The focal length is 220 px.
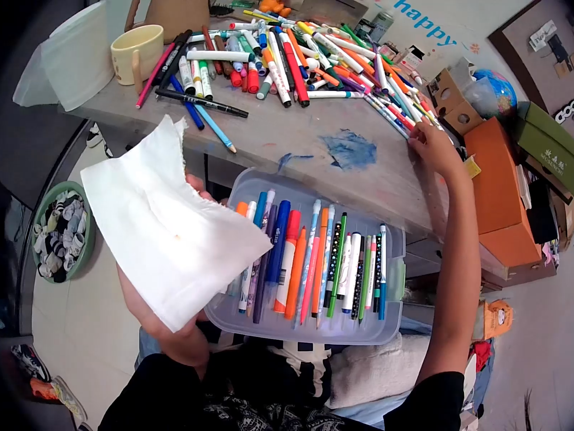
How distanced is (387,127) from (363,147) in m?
0.102

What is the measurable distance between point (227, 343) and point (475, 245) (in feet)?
1.672

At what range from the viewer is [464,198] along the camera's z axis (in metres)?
0.254

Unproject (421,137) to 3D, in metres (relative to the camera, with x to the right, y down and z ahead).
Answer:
(0.267, -0.162, 0.365)

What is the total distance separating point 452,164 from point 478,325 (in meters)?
1.037

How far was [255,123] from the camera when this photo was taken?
10.90 inches

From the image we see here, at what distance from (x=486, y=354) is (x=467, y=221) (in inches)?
46.29

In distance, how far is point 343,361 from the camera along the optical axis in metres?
0.480

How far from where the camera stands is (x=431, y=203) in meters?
0.352

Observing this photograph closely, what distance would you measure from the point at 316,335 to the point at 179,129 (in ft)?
0.932

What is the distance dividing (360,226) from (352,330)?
0.168m

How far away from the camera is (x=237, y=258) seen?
0.614 ft

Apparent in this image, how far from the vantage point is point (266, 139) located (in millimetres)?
275

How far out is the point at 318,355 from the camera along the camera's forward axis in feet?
1.423

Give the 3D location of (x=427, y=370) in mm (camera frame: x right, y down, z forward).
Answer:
(201, 230, 214)

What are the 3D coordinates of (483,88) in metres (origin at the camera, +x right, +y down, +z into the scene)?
(0.525, -0.365, 0.342)

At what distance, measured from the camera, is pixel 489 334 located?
2.069ft

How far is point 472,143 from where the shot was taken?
44.6 centimetres
